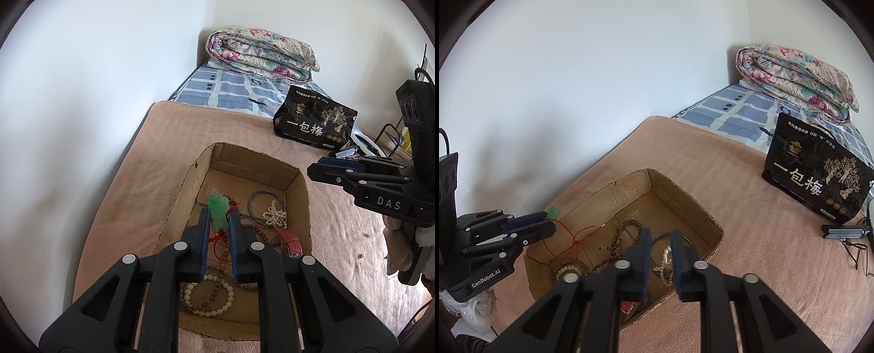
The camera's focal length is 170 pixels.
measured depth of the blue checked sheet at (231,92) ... 631 millimetres
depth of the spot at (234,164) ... 297 millimetres
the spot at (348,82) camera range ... 1158 millimetres
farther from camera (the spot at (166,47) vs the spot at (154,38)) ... the spot at (166,47)
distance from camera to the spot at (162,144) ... 343 millimetres
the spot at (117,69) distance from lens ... 225 millimetres
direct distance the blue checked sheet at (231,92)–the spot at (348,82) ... 1540 millimetres
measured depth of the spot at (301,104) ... 361 millimetres
